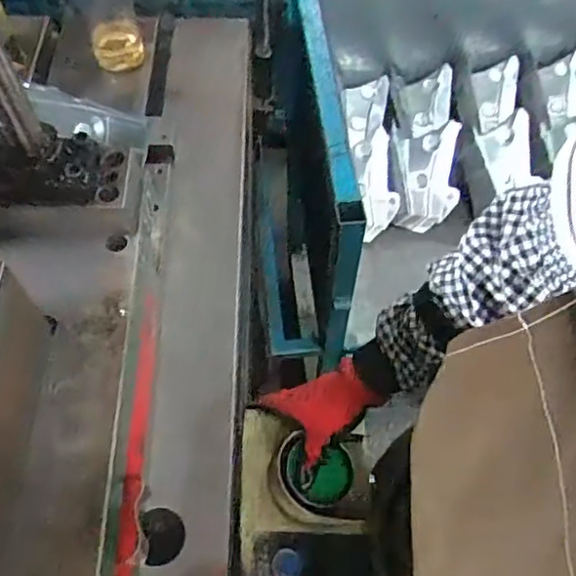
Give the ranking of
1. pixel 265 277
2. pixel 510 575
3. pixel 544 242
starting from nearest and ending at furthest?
pixel 510 575 < pixel 544 242 < pixel 265 277

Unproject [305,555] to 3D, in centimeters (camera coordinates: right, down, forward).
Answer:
(1.6, 25.3, 57.5)

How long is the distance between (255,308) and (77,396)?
611mm

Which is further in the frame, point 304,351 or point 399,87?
point 399,87

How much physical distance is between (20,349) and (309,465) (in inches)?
10.88

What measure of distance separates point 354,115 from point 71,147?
935 mm

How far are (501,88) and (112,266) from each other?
1.118 meters

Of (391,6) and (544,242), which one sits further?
(391,6)

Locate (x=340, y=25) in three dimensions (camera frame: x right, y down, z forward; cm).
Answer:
(10.8, -54.0, 124.8)

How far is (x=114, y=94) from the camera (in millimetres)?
869

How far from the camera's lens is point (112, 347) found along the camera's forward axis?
510 millimetres

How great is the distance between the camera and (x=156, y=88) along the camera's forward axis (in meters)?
0.873

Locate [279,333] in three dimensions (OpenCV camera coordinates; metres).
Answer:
(-0.015, 0.083, 1.109)

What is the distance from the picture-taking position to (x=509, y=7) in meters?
1.261

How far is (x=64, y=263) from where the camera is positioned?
1.787 feet

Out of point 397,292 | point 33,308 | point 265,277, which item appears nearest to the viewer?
point 33,308

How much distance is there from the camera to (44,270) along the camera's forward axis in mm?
534

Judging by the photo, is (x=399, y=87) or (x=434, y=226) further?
(x=399, y=87)

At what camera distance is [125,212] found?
0.545 meters

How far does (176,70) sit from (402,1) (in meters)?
0.579

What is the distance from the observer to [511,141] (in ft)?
3.982

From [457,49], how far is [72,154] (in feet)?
3.493

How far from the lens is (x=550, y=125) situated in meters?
1.351
